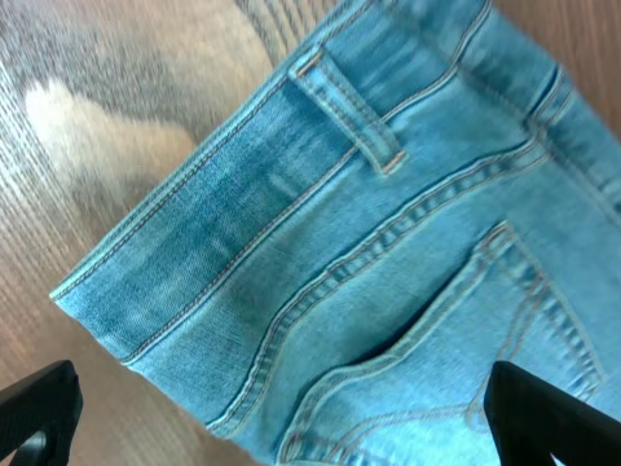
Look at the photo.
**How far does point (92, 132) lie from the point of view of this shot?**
That's 16.7 cm.

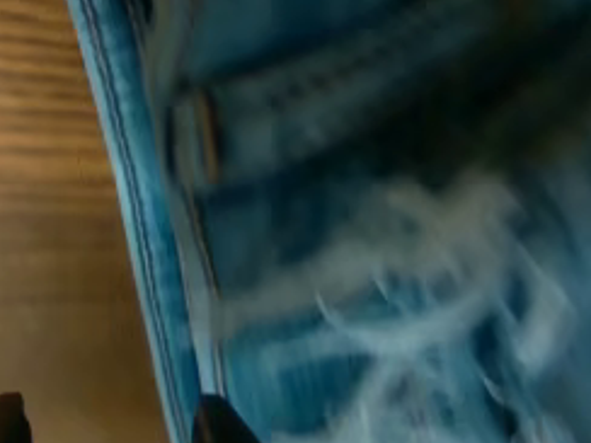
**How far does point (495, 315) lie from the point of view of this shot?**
That's 18.9 cm.

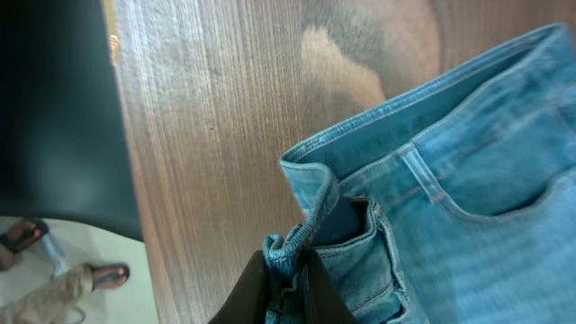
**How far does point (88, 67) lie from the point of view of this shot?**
That's 24.4 cm.

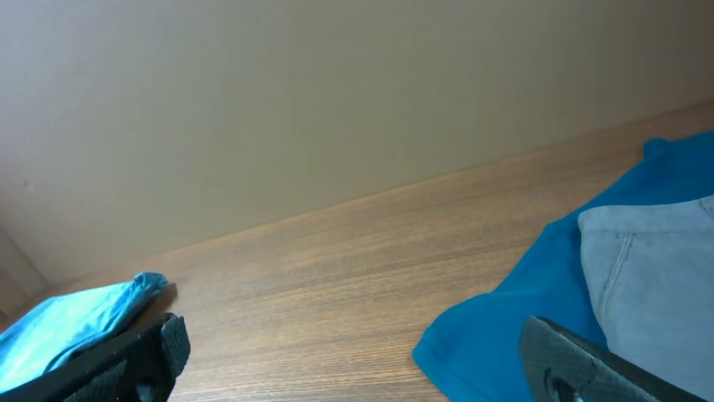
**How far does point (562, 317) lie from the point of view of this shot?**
That's 27.2 cm.

